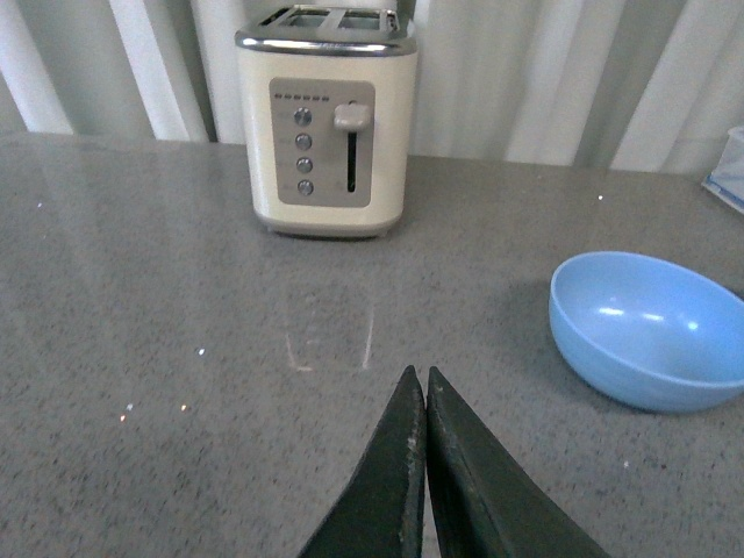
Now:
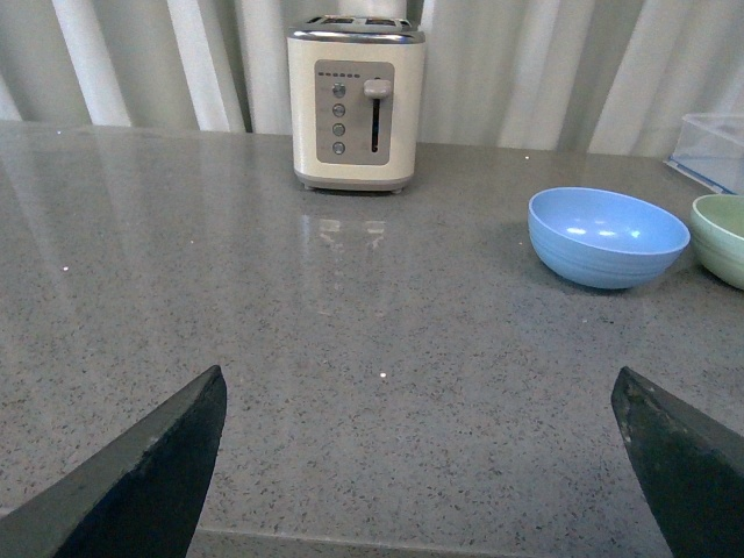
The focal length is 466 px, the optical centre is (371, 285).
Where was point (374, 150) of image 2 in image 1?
[351, 189]
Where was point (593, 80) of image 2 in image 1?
[620, 84]
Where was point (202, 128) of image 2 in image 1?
[158, 136]
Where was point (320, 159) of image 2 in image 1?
[283, 201]
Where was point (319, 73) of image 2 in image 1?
[276, 96]
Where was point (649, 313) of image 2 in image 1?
[713, 447]
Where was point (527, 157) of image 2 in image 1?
[539, 177]
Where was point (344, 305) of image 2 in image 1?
[299, 440]
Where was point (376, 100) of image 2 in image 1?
[350, 132]
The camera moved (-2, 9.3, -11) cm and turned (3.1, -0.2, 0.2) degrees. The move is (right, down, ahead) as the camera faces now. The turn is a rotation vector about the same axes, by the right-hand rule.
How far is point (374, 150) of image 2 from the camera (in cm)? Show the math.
Same point in image 1: (351, 189)
Lens distortion: small
With the camera's turn undone = (351, 189) rotated by (-3.1, 0.2, -0.2) degrees = (353, 215)
Disparity in y = 215 − 150 = 65 px
Pixels from centre = 215 − 285 = -70 px
Depth = (focal length × move down − pixels from centre × move ahead) ÷ disparity = (466 × 9.3 − (-70) × (-11)) ÷ 65 = (4333.8 − 770) ÷ 65 = 3563.8 ÷ 65 = 54.8 cm
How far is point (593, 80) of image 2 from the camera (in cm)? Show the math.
Same point in image 1: (620, 84)
Lens distortion: small
With the camera's turn undone = (620, 84) rotated by (-3.1, 0.2, -0.2) degrees = (616, 112)
Disparity in y = 112 − 80 = 32 px
Pixels from centre = 112 − 285 = -173 px
Depth = (focal length × move down − pixels from centre × move ahead) ÷ disparity = (466 × 9.3 − (-173) × (-11)) ÷ 32 = (4333.8 − 1903) ÷ 32 = 2430.8 ÷ 32 = 76.0 cm
